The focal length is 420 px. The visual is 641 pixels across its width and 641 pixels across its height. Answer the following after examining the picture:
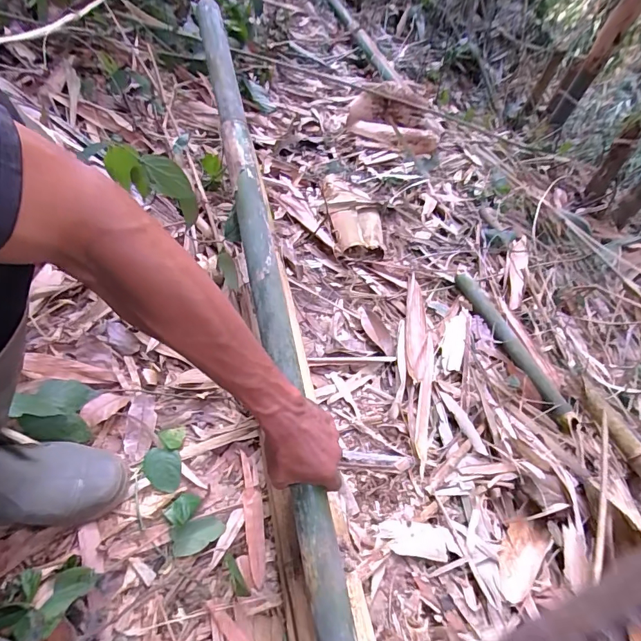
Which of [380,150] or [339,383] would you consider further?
[380,150]

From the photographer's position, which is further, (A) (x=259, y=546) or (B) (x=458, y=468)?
(B) (x=458, y=468)

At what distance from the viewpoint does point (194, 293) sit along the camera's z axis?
306 millimetres

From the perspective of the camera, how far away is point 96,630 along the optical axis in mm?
442

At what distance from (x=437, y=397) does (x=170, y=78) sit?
1.106 m

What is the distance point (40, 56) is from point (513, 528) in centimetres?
133.7

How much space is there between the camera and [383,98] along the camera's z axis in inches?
53.61

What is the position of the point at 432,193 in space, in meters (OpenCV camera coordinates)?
(0.319, -0.362, 1.214)

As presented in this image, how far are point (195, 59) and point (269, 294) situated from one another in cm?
97.1

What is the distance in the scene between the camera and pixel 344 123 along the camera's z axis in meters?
1.379

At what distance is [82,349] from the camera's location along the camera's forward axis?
24.02 inches

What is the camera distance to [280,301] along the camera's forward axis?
1.714ft

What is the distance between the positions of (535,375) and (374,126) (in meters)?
0.905

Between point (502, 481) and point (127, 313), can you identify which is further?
point (502, 481)

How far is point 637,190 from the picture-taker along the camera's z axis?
1.477 metres

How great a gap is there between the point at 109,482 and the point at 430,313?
2.178ft

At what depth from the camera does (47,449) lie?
0.515 m

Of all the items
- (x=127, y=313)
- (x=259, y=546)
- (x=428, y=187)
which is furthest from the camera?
(x=428, y=187)

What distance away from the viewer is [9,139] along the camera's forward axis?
0.680 feet

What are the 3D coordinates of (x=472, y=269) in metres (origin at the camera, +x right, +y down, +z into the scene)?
(0.373, -0.124, 1.043)

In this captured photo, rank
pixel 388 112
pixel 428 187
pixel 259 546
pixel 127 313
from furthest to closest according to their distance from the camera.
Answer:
1. pixel 388 112
2. pixel 428 187
3. pixel 259 546
4. pixel 127 313

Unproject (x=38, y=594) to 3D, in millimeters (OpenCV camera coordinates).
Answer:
(-305, 296, 448)

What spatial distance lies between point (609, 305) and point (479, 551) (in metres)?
1.028
